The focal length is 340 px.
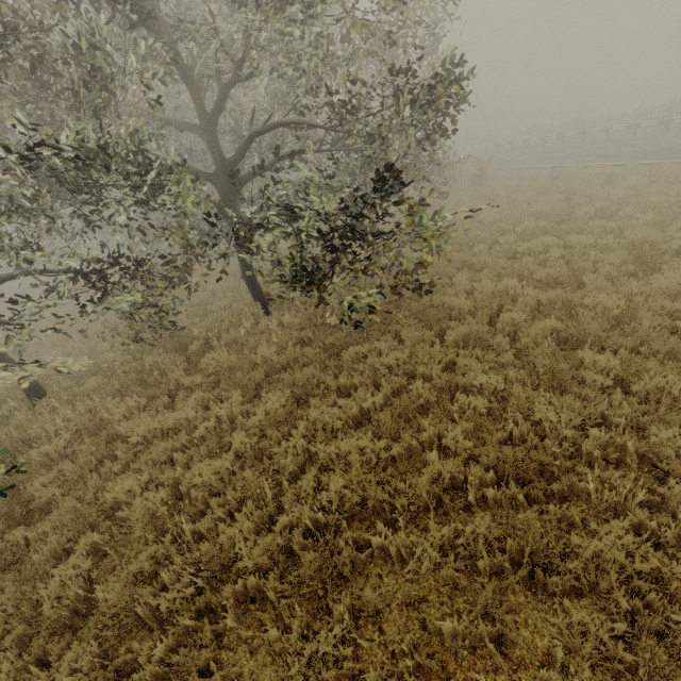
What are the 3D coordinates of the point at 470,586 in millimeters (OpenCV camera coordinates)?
(1311, 2477, 3424)

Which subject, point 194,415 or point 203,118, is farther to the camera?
point 203,118

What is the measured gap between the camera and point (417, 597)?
3451 millimetres

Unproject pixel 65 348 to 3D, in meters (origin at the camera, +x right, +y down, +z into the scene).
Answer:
(-9.40, 0.27, 11.63)

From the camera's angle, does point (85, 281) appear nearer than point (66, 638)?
No

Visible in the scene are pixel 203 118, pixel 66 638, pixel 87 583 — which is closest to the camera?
pixel 66 638

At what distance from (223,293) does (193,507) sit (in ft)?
35.6

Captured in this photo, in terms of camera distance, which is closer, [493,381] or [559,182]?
[493,381]

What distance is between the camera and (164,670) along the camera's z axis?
325 cm

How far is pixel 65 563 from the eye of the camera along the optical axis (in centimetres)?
442

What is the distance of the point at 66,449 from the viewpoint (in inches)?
264

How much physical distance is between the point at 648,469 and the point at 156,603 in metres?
5.84

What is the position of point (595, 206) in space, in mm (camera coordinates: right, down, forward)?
(8753, -4587, 11695)

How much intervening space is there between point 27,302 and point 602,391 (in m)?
10.2

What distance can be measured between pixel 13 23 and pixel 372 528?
8873 mm

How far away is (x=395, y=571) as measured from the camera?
370cm

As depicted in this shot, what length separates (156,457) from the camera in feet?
18.5

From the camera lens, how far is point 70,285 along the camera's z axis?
24000 millimetres

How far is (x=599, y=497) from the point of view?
3.67m

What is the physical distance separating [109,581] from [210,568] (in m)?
1.56

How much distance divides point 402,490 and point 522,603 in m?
1.53

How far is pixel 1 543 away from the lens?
15.4ft

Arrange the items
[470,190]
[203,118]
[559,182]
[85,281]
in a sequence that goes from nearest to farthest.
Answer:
[85,281] < [203,118] < [559,182] < [470,190]
